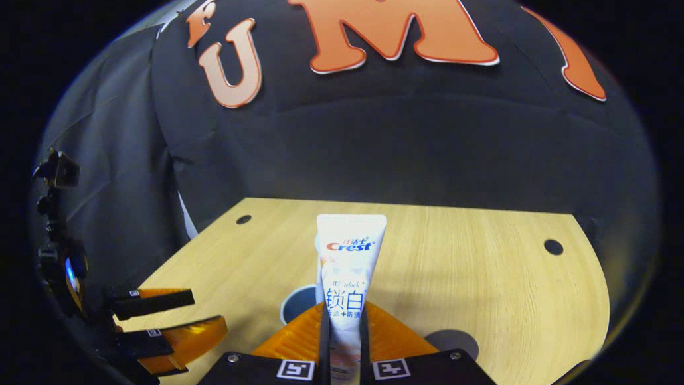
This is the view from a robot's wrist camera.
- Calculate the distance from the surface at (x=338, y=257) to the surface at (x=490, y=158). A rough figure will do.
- ~47 centimeters.
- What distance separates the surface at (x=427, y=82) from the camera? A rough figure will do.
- ~38 centimeters.
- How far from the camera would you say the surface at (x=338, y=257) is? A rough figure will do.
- ~13 centimeters.
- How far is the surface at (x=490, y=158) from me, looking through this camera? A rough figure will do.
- ~41 centimeters.
